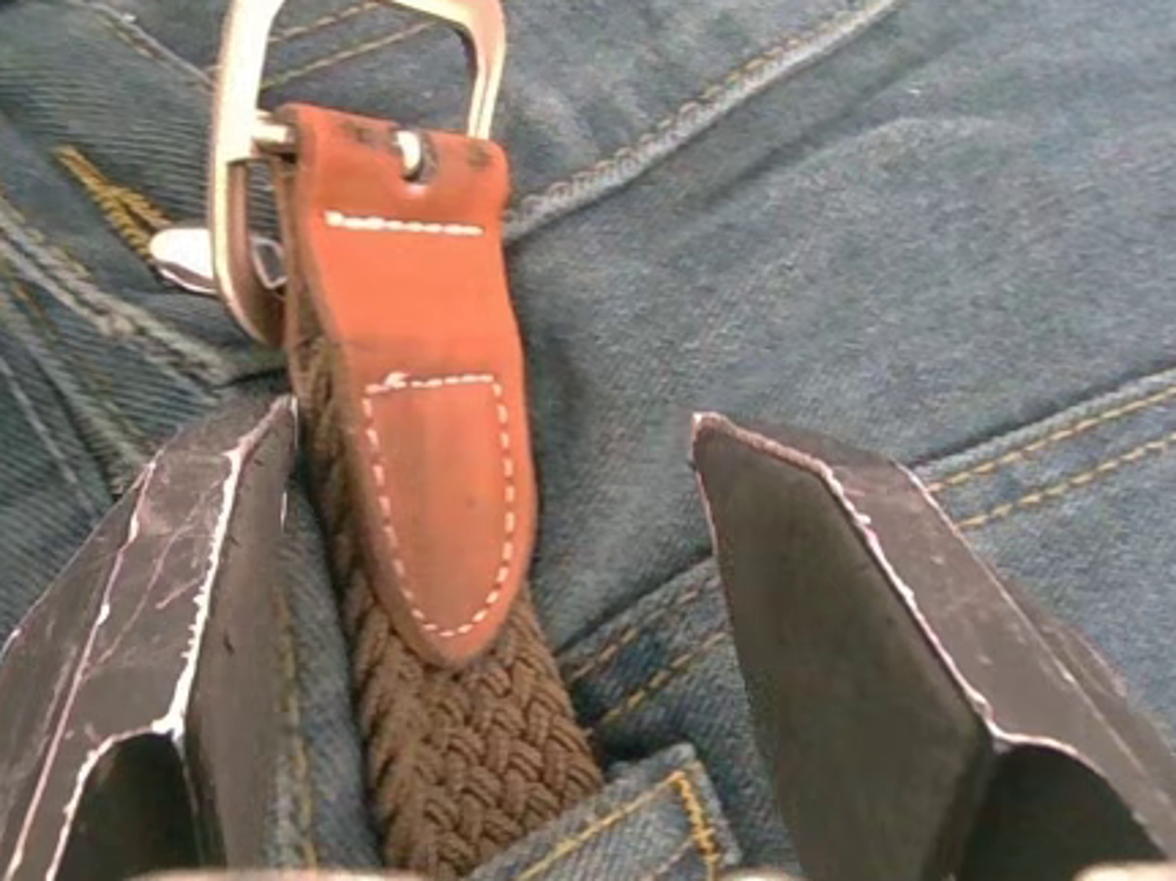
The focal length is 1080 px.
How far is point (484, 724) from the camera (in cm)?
11.1
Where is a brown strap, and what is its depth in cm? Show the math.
Position in the image: (478, 756)
Opposite edges: (375, 124), (491, 854)
Apparent size = √((491 - 375)² + (854 - 124)²) = 739 px
Actual size ≈ 7.7 cm
Depth = focal length × actual size / apparent size = 1080 × 7.7 / 739 = 11.3 cm
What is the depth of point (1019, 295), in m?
0.154
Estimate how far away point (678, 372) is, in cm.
14.3
